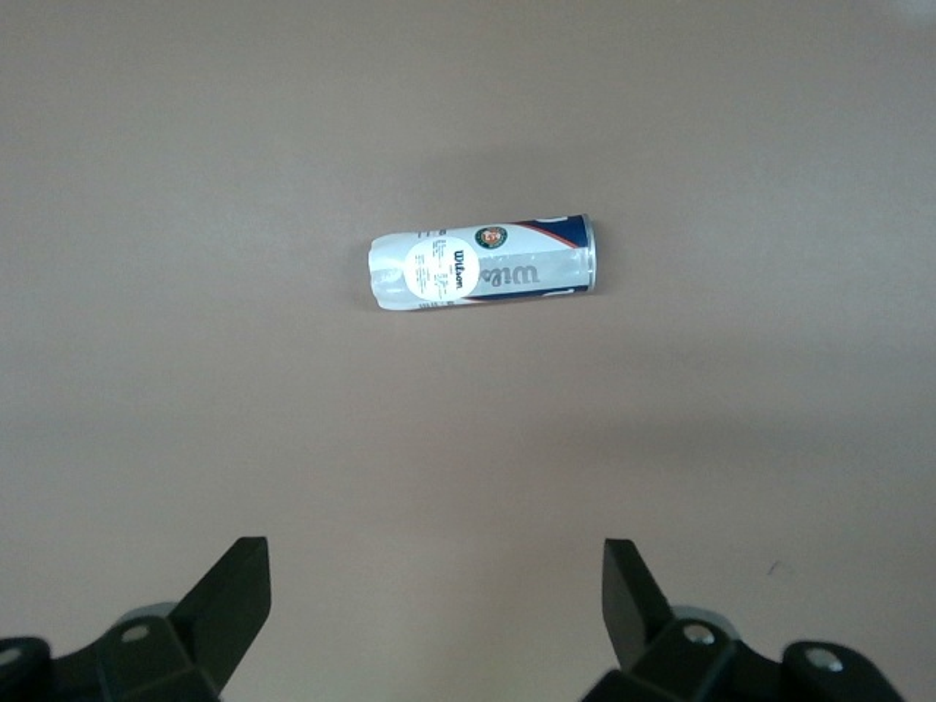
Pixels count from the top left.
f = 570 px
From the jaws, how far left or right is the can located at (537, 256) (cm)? 6.9 cm right
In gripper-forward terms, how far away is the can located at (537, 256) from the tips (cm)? 36.9 cm
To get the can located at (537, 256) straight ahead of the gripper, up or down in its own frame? up
